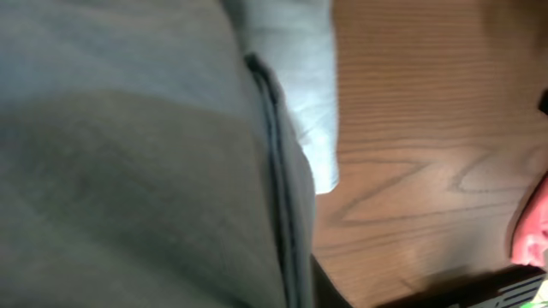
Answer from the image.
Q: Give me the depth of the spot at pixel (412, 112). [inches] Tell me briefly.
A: In this image, the depth of the spot at pixel (412, 112) is roughly 9.3in.
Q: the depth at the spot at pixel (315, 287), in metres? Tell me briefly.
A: The camera is separated from the spot at pixel (315, 287) by 0.061m.
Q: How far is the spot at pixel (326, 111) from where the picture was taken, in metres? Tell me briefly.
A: Measured from the camera, the spot at pixel (326, 111) is 0.189m away.
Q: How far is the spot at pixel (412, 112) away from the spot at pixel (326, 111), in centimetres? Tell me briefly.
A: Between the spot at pixel (412, 112) and the spot at pixel (326, 111), the distance is 9.6cm.
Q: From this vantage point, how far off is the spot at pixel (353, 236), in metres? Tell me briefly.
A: The spot at pixel (353, 236) sits 0.276m from the camera.
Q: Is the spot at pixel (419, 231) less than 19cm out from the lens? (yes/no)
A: no
